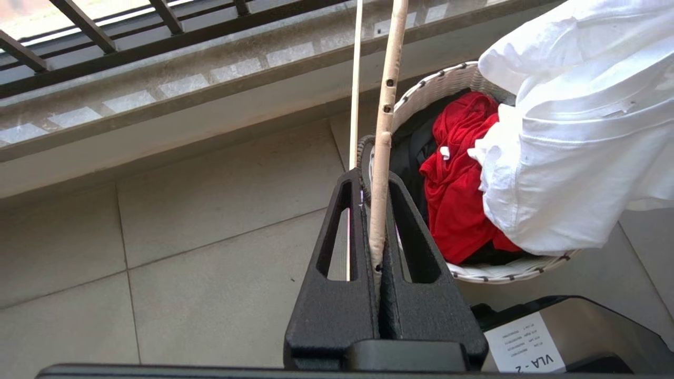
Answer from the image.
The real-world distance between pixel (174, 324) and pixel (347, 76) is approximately 758 mm.
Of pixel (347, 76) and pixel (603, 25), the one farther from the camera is pixel (347, 76).
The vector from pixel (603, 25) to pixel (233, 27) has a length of 646 mm.
